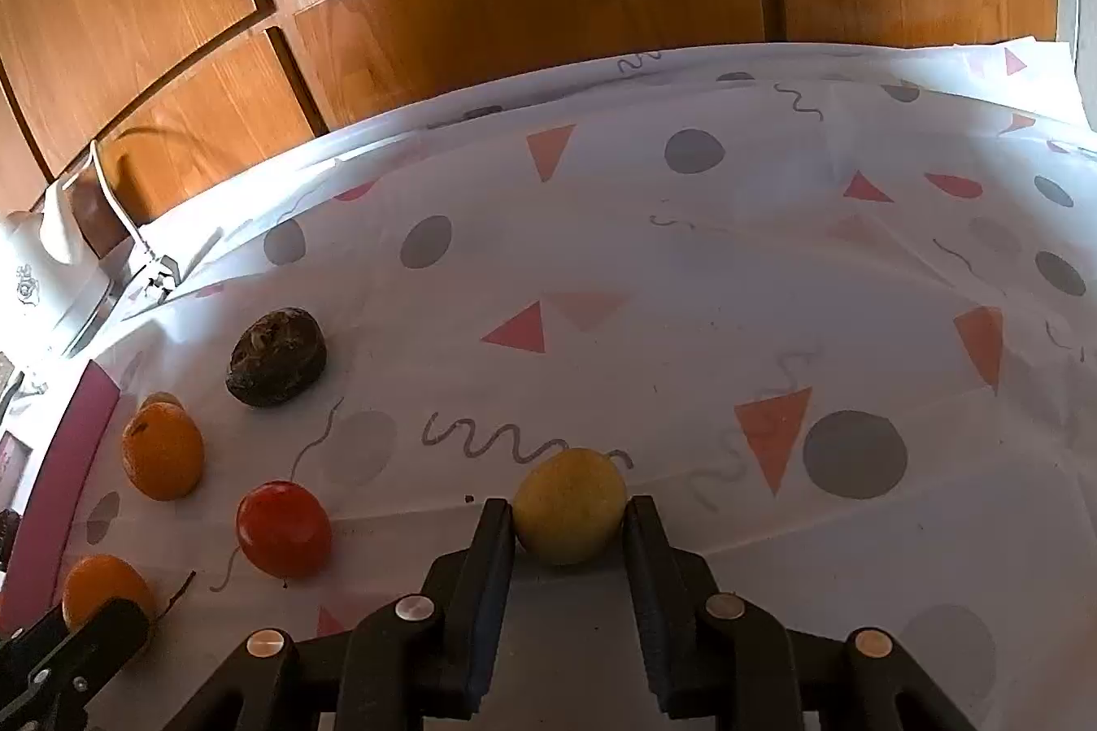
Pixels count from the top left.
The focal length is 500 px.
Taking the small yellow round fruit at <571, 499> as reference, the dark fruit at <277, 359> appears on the left side in the photo.
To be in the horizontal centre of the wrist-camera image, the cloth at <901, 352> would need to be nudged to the left.
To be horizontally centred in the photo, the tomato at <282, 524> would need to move right.
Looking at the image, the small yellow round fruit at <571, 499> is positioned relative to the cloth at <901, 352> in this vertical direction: down.
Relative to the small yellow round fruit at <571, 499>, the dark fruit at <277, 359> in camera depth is farther.
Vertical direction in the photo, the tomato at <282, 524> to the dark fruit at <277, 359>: up.
